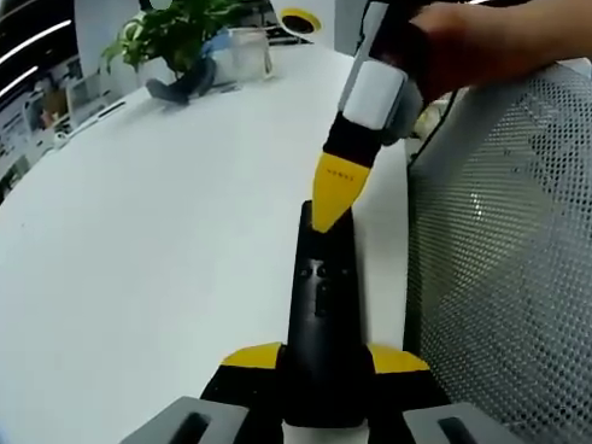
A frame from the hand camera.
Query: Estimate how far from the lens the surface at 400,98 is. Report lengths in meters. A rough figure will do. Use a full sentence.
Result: The surface at 400,98 is at a depth of 0.10 m.
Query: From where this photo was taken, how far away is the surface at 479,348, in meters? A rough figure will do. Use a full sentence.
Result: Relative to the camera, the surface at 479,348 sits at a depth of 0.09 m.
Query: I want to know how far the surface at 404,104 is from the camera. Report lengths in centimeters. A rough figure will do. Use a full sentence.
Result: The range from the camera to the surface at 404,104 is 11 cm.
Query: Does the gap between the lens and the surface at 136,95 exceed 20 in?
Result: Yes
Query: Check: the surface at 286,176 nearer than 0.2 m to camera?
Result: No
